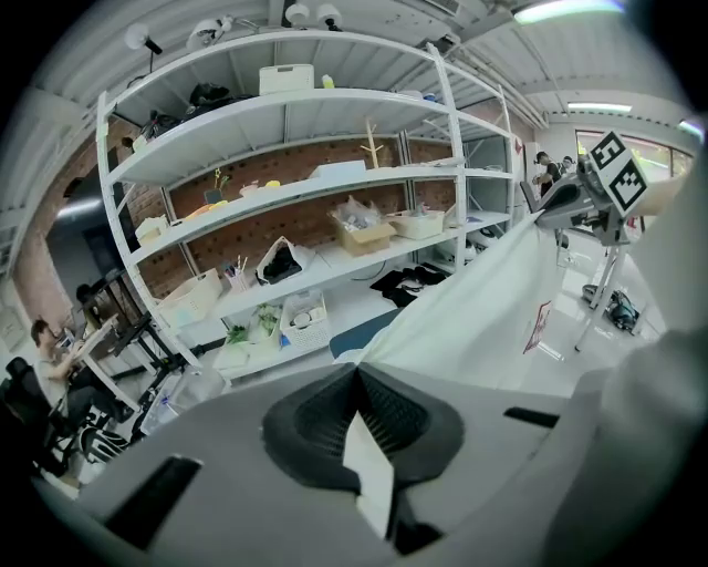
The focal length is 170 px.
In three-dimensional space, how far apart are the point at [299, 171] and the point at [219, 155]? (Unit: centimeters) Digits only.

57.4

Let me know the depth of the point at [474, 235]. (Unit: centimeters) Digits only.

153.8

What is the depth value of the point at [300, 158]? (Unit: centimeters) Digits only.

106.5

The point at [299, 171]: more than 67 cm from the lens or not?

Yes

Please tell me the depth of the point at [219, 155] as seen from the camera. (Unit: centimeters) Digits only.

73.1

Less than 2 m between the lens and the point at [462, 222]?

Yes

